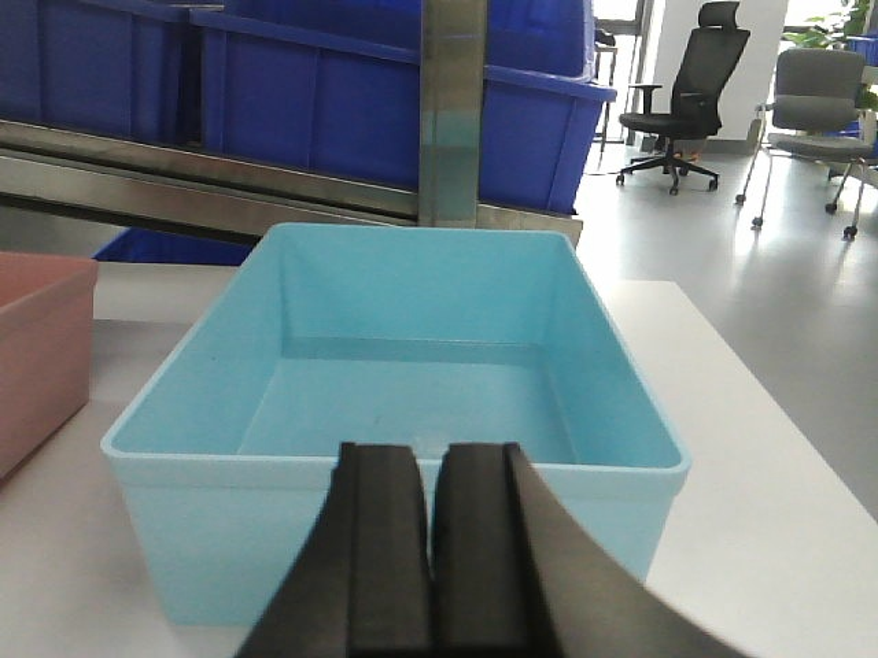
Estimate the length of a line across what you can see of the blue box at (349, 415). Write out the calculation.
Real size ≈ 25.0 cm
Opposite edges: (100, 445), (641, 381)
Apparent size = sqrt((641 - 100)^2 + (445 - 381)^2) = 545 px
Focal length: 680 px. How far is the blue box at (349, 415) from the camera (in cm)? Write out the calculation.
Depth = focal length * real size / apparent size = 680 * 25.0 / 545 = 31.2 cm
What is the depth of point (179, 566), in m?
0.30
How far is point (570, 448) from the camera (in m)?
0.45
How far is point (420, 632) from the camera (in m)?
0.08
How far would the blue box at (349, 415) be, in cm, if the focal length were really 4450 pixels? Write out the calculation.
Depth = focal length * real size / apparent size = 4450 * 25.0 / 545 = 204.1 cm
